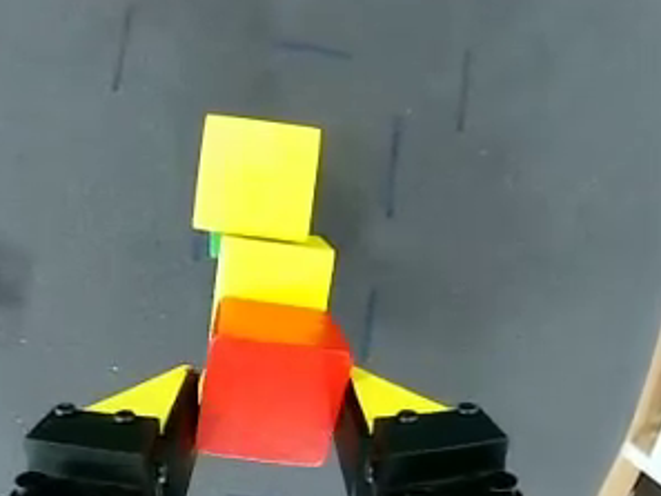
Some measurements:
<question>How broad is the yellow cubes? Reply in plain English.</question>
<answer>The yellow cubes has a width of 3.0 cm.</answer>
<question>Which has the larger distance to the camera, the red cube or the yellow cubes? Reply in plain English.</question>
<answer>Of the pair the red cube and the yellow cubes, the one farther out is the yellow cubes.</answer>
